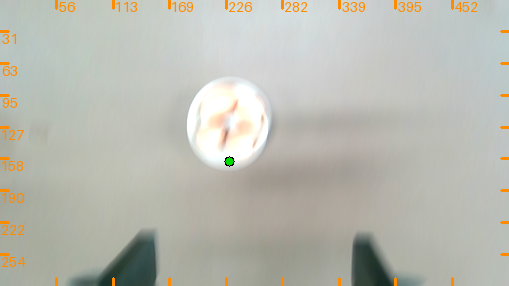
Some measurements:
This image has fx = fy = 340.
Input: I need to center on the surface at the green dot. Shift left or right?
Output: left
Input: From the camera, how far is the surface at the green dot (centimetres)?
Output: 50.5 centimeters
